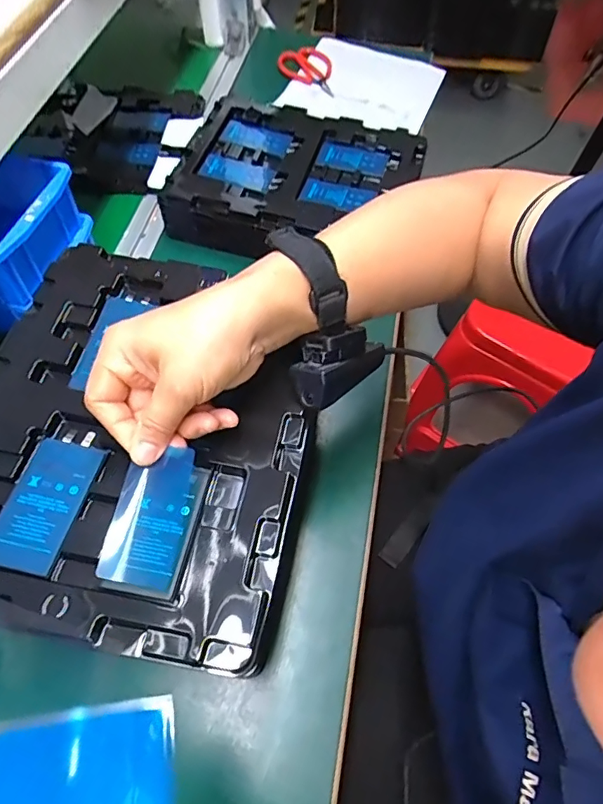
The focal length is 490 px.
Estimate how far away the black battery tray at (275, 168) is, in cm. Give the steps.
Opposite edges: (198, 131), (419, 178)
Real size ≈ 28.1 cm
Size in the image = sqrt((419 - 198)^2 + (178 - 131)^2) = 226 px
Depth = focal length * real size / size in the image = 490 * 28.1 / 226 = 60.9 cm
